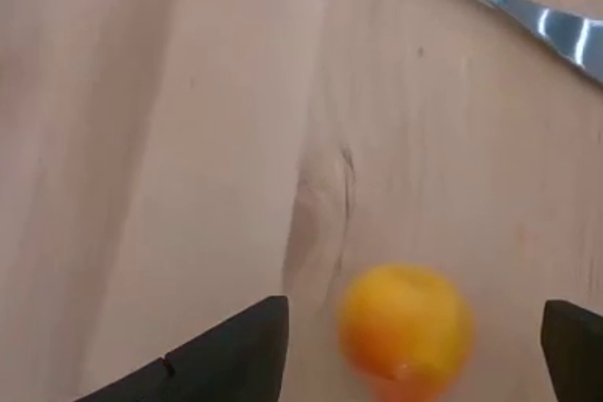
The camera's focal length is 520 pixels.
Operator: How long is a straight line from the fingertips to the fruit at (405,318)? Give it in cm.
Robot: roughly 0.5 centimetres
